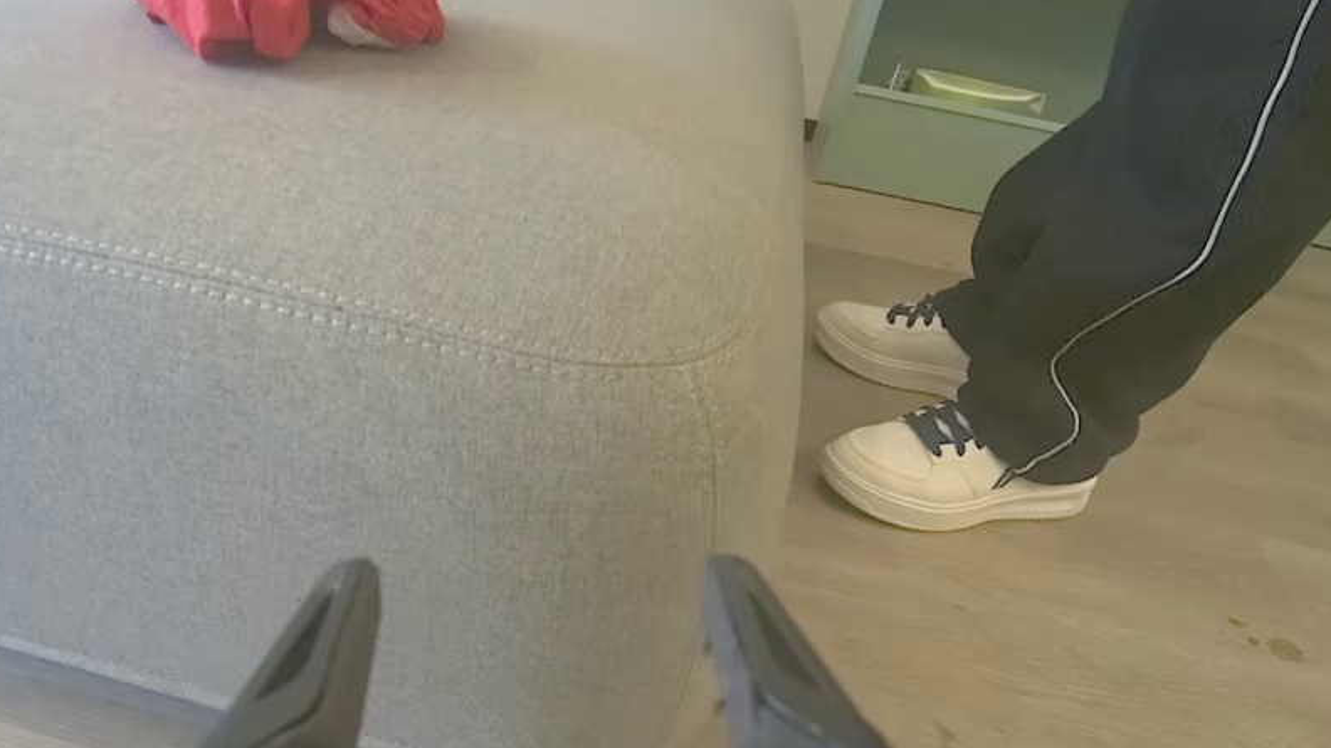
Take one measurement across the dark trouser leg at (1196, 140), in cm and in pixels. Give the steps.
Actual size ≈ 16.9 cm
Endpoints: (1105, 86), (1328, 218)
Apparent size = √((1328 − 1105)² + (218 − 86)²) = 259 px
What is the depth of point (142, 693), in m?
0.45
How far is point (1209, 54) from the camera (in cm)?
51.1
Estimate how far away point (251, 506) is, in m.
0.32
